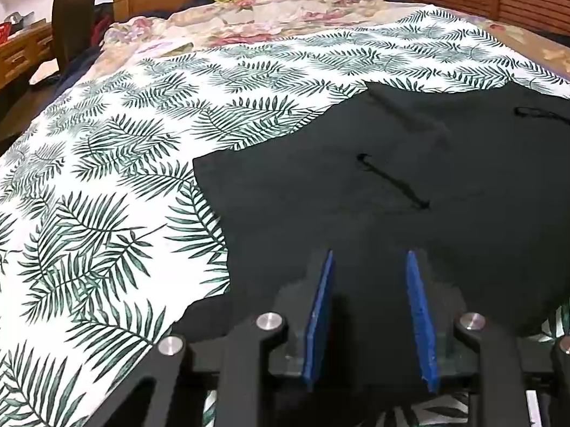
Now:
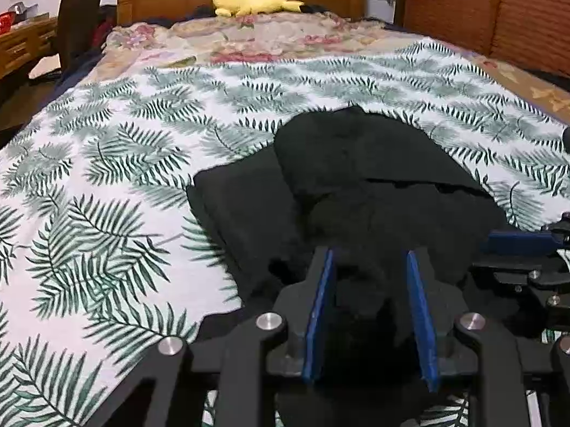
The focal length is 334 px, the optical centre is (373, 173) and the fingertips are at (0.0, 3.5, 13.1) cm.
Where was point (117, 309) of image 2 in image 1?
[99, 310]
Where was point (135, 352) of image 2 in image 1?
[113, 354]
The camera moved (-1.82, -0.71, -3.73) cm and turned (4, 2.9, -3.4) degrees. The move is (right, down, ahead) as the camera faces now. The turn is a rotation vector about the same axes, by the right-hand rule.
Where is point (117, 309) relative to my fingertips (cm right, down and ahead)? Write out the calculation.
In image 1: (99, 310)
Lens distortion: too large to triangulate
Depth ≈ 19.2 cm
Right of the camera ≈ -20.6 cm
Down from the camera ≈ 11.0 cm
From the fingertips = (right, down, depth) − fingertips = (-20.6, 11.0, 19.2) − (0.0, 3.5, 13.1) = (-20.6, 7.5, 6.1) cm
Between the fingers? no
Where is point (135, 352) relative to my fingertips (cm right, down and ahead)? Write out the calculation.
In image 1: (113, 354)
Lens distortion: too large to triangulate
Depth ≈ 16.4 cm
Right of the camera ≈ -16.8 cm
Down from the camera ≈ 12.6 cm
From the fingertips = (right, down, depth) − fingertips = (-16.8, 12.6, 16.4) − (0.0, 3.5, 13.1) = (-16.8, 9.1, 3.3) cm
Between the fingers? no
